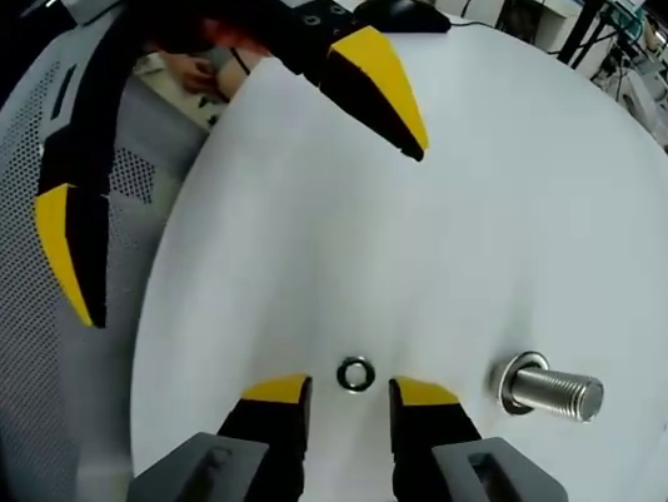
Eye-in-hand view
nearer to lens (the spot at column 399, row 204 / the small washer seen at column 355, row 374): The small washer seen at column 355, row 374.
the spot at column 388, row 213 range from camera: 14.6 cm.
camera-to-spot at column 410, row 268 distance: 13.7 cm.
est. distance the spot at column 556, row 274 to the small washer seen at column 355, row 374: 14.2 cm.
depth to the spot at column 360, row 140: 16.2 cm.
